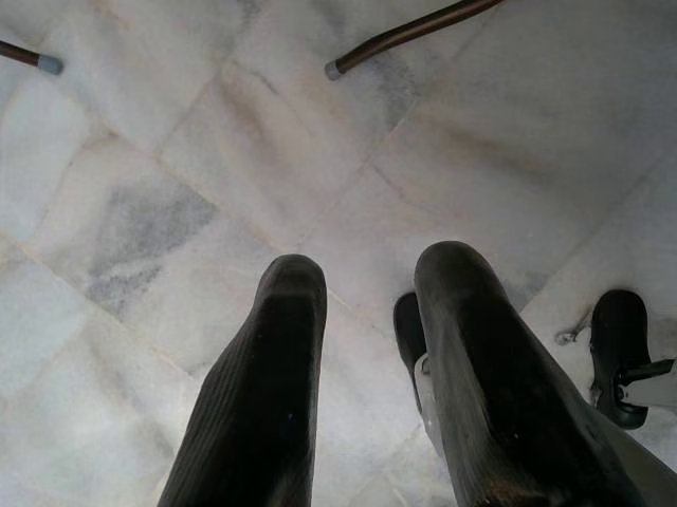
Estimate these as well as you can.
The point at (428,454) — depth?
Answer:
65.4 cm.
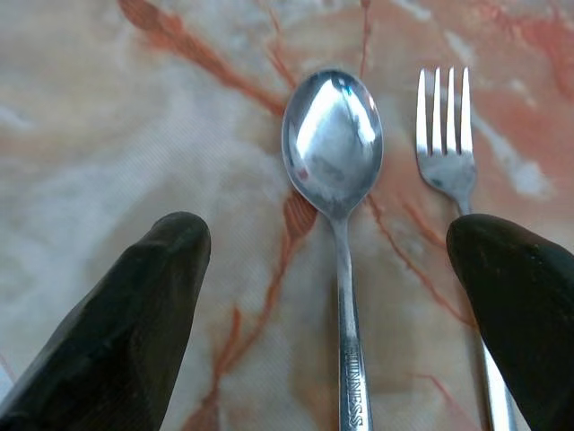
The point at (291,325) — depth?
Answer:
12.9 cm.
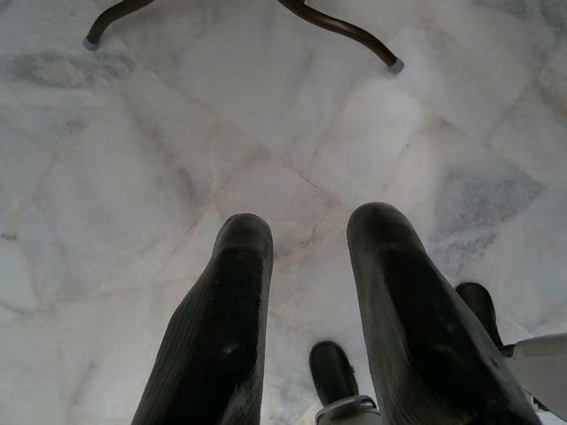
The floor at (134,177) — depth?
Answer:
70.9 cm.
